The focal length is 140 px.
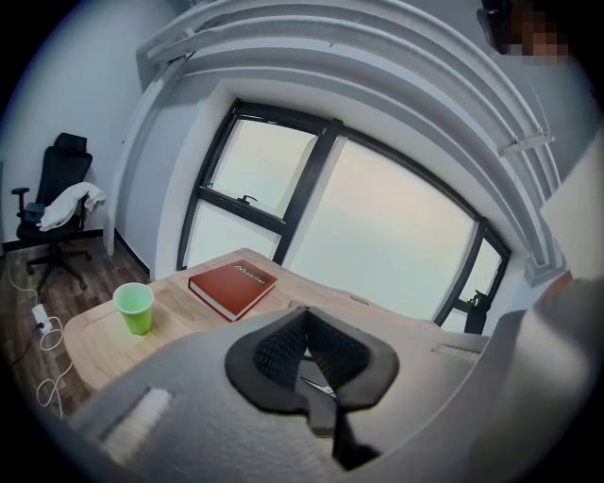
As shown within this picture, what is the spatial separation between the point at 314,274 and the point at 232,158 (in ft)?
3.946

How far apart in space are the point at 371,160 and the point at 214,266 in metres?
1.193

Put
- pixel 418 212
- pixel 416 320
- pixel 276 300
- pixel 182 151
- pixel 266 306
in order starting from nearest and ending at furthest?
1. pixel 266 306
2. pixel 276 300
3. pixel 416 320
4. pixel 182 151
5. pixel 418 212

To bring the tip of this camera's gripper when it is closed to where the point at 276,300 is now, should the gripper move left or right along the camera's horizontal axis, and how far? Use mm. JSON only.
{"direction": "left", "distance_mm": 98}

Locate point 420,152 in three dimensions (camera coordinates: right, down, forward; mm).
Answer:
(807, -602, 729)

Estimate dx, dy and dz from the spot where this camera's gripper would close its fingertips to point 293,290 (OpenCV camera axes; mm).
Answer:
(-51, 154, 447)

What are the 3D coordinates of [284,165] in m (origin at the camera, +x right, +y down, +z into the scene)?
(-0.147, -0.564, 1.014)

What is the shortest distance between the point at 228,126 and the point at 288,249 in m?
1.187

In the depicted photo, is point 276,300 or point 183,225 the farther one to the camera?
point 183,225

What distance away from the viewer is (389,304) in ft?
3.499

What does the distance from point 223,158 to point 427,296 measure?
2.241 m

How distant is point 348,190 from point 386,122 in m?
0.524

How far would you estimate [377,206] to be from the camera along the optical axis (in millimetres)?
985

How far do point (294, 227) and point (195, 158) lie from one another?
3.286 ft

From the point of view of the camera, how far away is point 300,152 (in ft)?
3.220

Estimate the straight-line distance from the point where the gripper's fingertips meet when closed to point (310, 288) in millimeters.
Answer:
552

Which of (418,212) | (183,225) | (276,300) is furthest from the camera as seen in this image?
(183,225)

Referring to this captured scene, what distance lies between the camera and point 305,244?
108.3cm

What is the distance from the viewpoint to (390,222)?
3.241 ft

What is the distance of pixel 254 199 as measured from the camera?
3.552ft

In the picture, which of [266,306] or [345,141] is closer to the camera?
[266,306]

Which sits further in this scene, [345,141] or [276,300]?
[345,141]

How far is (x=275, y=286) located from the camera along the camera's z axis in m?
0.530

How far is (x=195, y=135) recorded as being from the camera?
78.1 centimetres

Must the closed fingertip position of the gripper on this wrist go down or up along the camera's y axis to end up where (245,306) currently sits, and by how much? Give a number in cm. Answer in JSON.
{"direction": "down", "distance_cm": 11.7}

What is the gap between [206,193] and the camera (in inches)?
41.90

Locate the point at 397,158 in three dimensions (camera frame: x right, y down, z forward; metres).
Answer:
(0.711, -0.615, 0.877)
